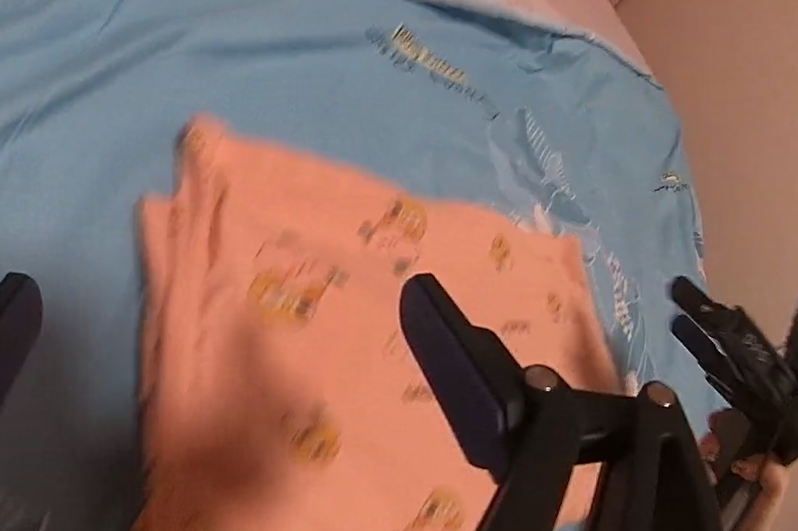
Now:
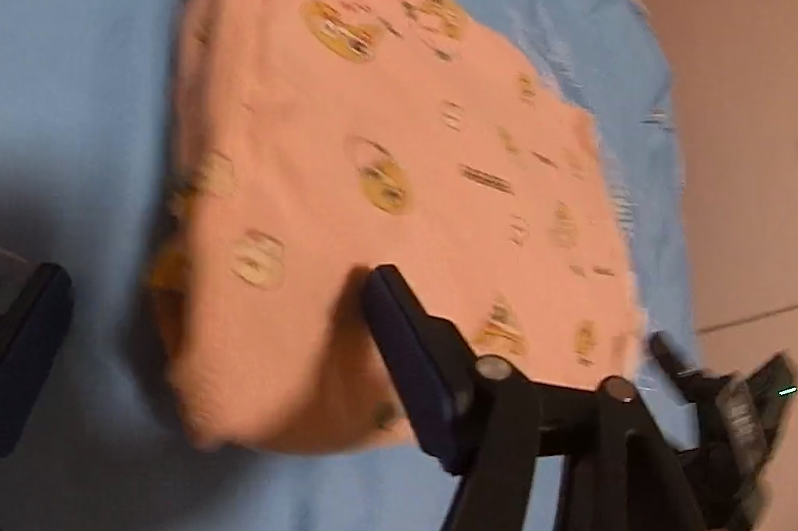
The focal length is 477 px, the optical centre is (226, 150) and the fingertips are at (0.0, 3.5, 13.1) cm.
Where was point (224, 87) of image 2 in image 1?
[167, 414]
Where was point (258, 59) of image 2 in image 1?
[194, 384]
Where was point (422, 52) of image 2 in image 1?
[375, 277]
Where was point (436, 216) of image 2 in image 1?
[370, 447]
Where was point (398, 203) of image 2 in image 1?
[329, 453]
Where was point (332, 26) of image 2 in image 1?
[275, 299]
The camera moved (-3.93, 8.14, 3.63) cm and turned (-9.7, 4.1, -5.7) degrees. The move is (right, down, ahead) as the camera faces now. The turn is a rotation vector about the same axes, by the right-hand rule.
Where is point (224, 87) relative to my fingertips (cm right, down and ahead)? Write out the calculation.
In image 1: (167, 414)
Lens distortion: too large to triangulate
Depth by eye ~ 13.1 cm
Right of the camera = (x - centre x) * depth / focal length = (224 - 226) * 13.1 / 477 = -0.1 cm
Down from the camera = (y - centre y) * depth / focal length = (87 - 150) * 13.1 / 477 = -1.7 cm
From the fingertips = (right, down, depth) - fingertips = (-0.1, -1.7, 13.1) - (0.0, 3.5, 13.1) = (-0.1, -5.2, 0.0) cm
Between the fingers? no
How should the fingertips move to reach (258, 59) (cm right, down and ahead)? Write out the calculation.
In image 1: (194, 384)
Lens distortion: too large to triangulate
Depth by eye ~ 14.5 cm
Right of the camera = (x - centre x) * depth / focal length = (258 - 226) * 14.5 / 477 = 1.0 cm
Down from the camera = (y - centre y) * depth / focal length = (59 - 150) * 14.5 / 477 = -2.8 cm
From the fingertips = (right, down, depth) - fingertips = (1.0, -2.8, 14.5) - (0.0, 3.5, 13.1) = (1.0, -6.3, 1.4) cm
Between the fingers? no
